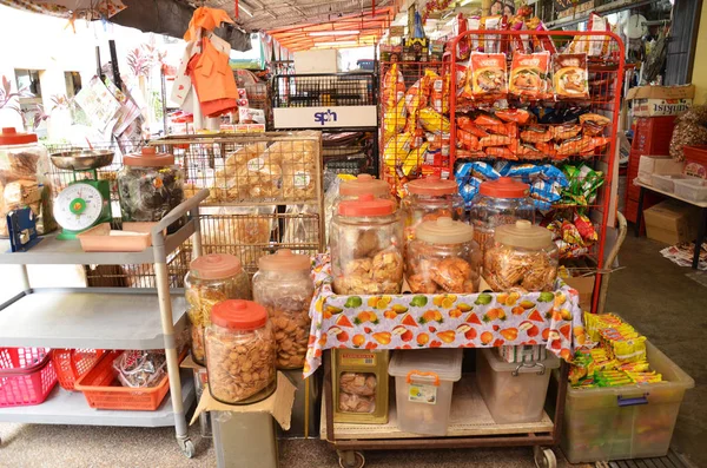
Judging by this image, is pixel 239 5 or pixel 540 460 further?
pixel 239 5

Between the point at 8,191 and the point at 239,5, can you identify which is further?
the point at 239,5

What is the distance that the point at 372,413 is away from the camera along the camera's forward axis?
7.72 feet

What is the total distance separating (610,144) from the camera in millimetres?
3287

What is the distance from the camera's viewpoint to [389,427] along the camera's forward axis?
232cm

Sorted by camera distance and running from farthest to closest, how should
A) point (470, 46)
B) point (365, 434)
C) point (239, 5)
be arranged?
point (239, 5) > point (470, 46) > point (365, 434)

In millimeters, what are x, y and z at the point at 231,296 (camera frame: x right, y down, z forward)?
(-570, 292, 2500)

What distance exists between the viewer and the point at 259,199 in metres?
2.94

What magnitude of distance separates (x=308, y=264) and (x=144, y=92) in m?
4.95

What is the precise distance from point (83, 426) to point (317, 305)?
5.18 ft

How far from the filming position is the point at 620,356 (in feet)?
8.30

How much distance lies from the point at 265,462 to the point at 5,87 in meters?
3.62

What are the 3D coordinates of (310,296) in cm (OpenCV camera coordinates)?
(-20, 29, 246)

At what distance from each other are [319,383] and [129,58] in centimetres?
484

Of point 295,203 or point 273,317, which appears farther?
point 295,203

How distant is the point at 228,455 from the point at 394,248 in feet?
3.68

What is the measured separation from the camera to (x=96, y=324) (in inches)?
97.5

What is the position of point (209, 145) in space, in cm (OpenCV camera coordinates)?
(-87, -53, 323)

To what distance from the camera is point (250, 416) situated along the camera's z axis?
2197 mm

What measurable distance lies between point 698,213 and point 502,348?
4.27m

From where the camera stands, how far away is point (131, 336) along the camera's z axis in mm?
2365

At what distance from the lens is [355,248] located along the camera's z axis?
2.20 m

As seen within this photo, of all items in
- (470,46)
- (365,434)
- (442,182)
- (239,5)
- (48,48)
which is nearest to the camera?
(365,434)
